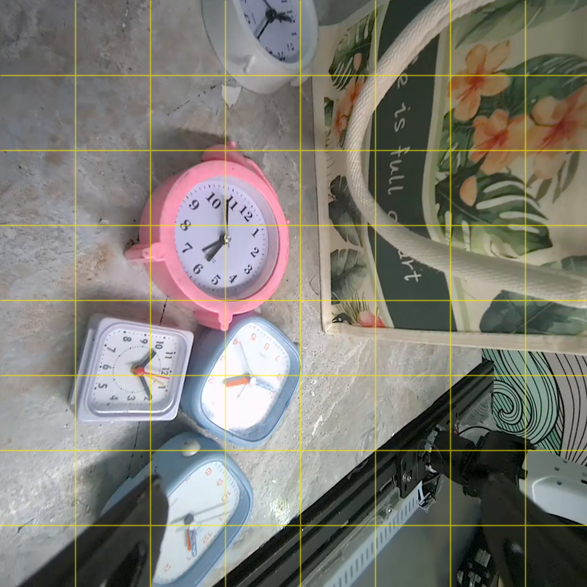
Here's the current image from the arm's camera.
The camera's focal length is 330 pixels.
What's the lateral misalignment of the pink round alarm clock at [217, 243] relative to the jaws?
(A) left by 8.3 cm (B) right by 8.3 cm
A
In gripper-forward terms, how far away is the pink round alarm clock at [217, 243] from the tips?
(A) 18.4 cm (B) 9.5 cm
A
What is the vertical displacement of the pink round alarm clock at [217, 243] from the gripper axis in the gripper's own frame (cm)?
up by 0.9 cm
